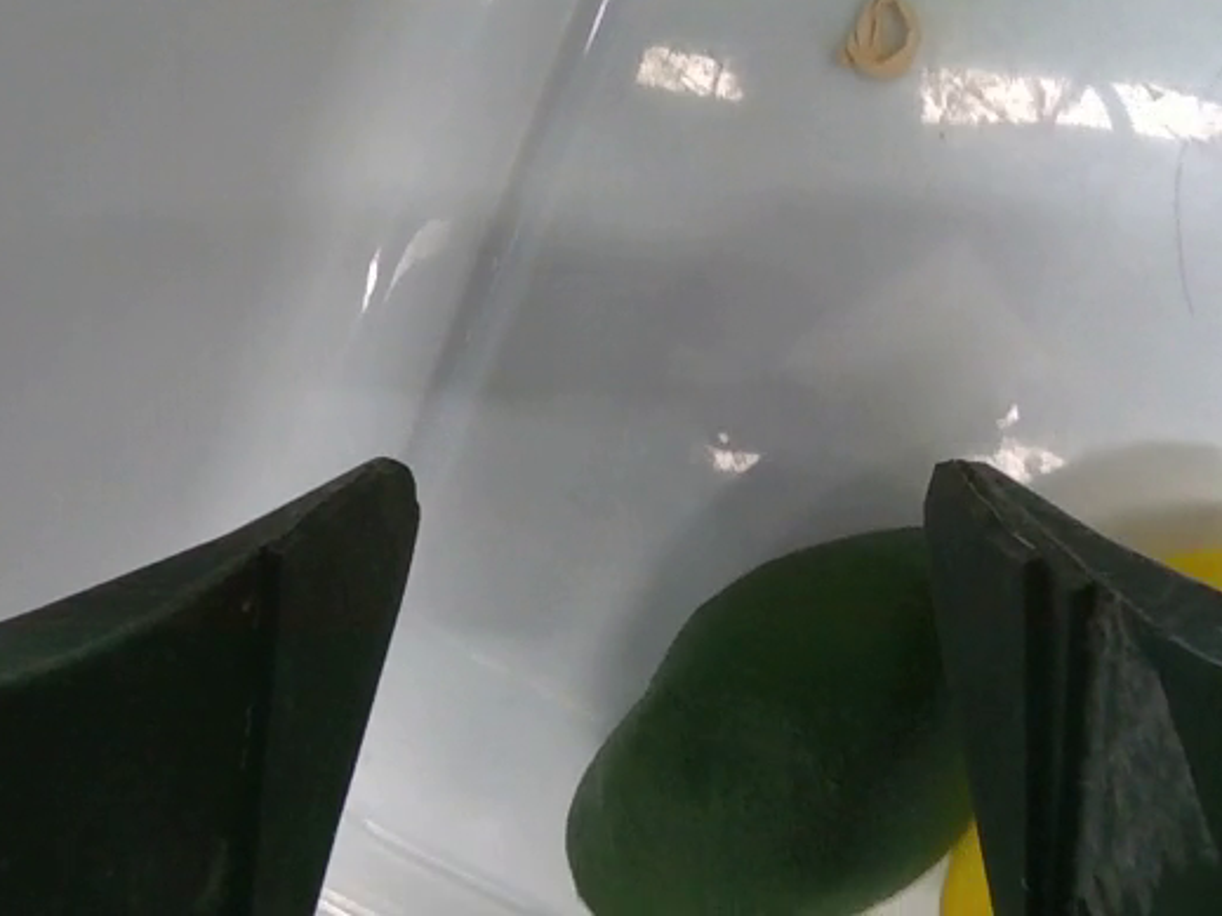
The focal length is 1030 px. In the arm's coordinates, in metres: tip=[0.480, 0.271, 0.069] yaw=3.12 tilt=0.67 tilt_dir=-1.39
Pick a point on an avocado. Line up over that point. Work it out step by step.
Avocado: pixel (768, 804)
Going straight down, the gripper lands at: (714, 395)
Error right in the image ≈ 0.015 m
Error up in the image ≈ -0.055 m
Image right, in the arm's axes = (cos(yaw), sin(yaw)) = (cos(3.12), sin(3.12)) = (-1.000, 0.022)
Image up, in the arm's axes = (-sin(yaw), cos(yaw)) = (-0.022, -1.000)
Move = error right × image right + error up × image up = 0.015 × (-1.000, 0.022) + (-0.055) × (-0.022, -1.000) = (-0.014, 0.055) m
Goal = tip + move = (0.480, 0.271) + (-0.014, 0.055) = (0.466, 0.326) m
Length of the move = √((-0.014)² + 0.055²) = 0.057 m
Lined up before moving (within 0.02 m)? 0.057 ≥ 0.02, so no
